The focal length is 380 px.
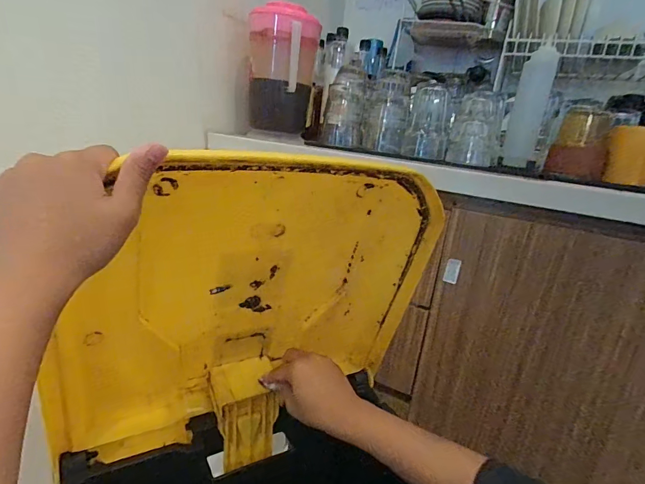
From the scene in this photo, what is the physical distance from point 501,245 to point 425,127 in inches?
10.49

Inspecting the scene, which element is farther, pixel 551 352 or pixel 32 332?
pixel 551 352

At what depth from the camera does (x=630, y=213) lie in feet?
1.81

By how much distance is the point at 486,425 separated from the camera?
725 mm

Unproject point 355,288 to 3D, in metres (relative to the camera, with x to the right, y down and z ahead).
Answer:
(0.045, 0.064, 0.526)

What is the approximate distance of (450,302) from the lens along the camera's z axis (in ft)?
2.33

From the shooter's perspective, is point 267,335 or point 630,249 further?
point 630,249

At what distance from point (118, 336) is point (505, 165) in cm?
86.4

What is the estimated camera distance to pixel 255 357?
1.732 ft

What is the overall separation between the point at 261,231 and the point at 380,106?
1.597ft

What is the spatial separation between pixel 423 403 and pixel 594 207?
464 mm

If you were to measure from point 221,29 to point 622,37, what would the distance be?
0.84 m

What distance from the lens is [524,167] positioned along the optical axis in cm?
86.6

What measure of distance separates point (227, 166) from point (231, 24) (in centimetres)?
64.7

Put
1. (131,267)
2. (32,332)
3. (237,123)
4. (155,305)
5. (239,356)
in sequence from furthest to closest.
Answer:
(237,123) → (239,356) → (155,305) → (131,267) → (32,332)

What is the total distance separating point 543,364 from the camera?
26.05 inches

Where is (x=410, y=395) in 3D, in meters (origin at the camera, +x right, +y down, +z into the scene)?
(0.177, 0.310, 0.772)

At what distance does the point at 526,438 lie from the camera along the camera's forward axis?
708 mm

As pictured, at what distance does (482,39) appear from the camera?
104.0 cm

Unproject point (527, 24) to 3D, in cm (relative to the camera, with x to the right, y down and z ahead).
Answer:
(47.5, -50.2, 88.4)

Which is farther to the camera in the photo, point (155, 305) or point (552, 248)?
point (552, 248)

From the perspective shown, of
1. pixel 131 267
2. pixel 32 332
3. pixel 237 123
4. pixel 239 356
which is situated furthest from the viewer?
pixel 237 123

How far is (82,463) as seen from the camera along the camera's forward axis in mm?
431
